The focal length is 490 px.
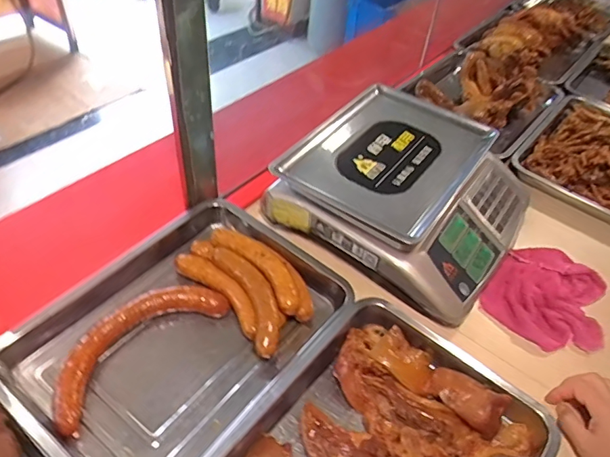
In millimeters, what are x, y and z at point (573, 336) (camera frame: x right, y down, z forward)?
(381, 153, 685)

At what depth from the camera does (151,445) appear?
0.54 metres

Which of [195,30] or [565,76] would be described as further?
[565,76]

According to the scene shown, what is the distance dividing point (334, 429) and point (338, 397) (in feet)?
0.16

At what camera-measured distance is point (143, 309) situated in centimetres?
62.5

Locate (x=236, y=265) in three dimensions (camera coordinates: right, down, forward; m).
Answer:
(-0.094, 0.051, 0.668)

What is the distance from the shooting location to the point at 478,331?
0.69 metres

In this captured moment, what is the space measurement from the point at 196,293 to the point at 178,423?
0.16m

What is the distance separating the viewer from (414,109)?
87.6 cm

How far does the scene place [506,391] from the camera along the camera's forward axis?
588 mm

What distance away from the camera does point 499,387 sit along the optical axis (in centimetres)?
59.0

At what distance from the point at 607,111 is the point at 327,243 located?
2.851 ft

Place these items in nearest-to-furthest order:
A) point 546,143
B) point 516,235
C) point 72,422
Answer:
point 72,422, point 516,235, point 546,143

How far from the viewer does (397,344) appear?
2.024 feet

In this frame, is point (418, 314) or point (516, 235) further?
point (516, 235)

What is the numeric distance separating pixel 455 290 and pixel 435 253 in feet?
0.19

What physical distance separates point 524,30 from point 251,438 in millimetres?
1347

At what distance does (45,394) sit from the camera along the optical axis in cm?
57.8

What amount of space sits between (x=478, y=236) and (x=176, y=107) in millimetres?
484

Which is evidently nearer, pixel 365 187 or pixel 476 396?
pixel 476 396

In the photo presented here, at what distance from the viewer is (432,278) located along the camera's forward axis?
674mm

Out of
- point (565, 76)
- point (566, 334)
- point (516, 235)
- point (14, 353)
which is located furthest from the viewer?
point (565, 76)

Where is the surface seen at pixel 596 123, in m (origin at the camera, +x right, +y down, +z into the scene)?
(0.671, -0.243, 1.112)
